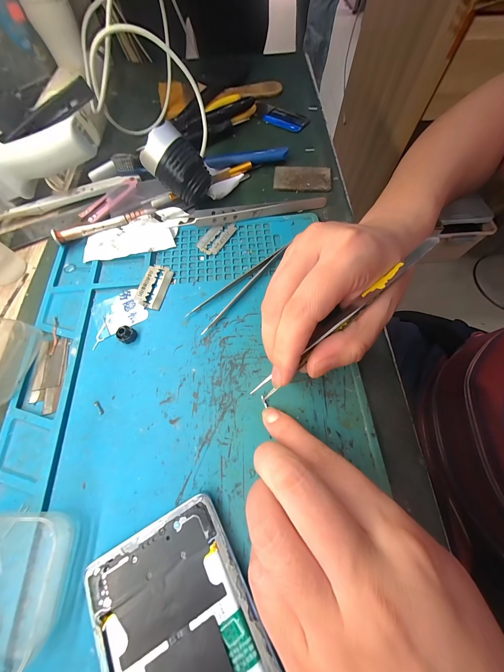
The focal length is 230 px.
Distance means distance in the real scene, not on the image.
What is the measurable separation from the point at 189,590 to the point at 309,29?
207.6cm

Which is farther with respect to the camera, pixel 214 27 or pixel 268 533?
pixel 214 27

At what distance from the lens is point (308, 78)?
335 millimetres

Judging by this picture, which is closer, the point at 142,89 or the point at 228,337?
the point at 228,337

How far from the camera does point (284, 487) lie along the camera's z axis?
0.313 ft

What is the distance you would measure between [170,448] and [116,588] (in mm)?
67

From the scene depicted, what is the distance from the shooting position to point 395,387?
0.544ft

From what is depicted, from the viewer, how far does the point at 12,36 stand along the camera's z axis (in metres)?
0.283

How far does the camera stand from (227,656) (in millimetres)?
108

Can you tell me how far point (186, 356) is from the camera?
0.177m

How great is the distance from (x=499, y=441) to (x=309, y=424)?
222 mm

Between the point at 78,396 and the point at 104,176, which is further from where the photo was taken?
the point at 104,176

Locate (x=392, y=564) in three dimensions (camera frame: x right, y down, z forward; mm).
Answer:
(52, 84, 85)

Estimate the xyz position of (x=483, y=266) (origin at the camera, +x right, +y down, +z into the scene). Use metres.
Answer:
(1.117, -0.333, 1.118)

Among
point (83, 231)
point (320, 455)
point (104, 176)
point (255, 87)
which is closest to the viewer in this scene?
point (320, 455)

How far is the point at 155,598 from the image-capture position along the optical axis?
11.7 centimetres

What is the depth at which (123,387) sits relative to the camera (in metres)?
0.169

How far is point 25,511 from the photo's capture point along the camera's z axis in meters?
0.137

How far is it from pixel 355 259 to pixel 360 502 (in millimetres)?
113

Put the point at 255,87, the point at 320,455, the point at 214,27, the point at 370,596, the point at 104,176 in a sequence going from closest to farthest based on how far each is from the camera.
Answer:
1. the point at 370,596
2. the point at 320,455
3. the point at 104,176
4. the point at 255,87
5. the point at 214,27

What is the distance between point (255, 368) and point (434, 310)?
3.964 ft

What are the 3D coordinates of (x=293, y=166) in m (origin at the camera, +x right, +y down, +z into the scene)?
(0.046, -0.188, 0.257)

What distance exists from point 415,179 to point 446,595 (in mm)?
254
